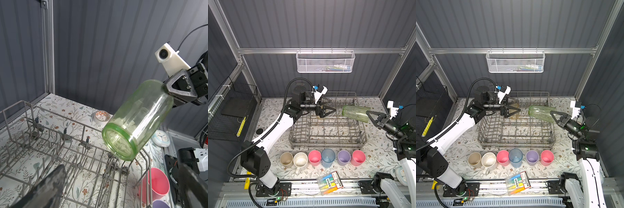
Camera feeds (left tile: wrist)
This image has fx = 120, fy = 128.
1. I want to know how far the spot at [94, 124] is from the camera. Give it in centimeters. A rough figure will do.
64
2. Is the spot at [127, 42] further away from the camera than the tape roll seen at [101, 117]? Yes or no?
no
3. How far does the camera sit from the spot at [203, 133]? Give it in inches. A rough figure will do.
26
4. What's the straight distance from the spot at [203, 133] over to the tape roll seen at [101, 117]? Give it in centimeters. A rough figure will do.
65
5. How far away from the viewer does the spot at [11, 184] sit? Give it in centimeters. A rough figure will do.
39
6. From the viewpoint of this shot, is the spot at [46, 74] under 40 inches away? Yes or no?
yes
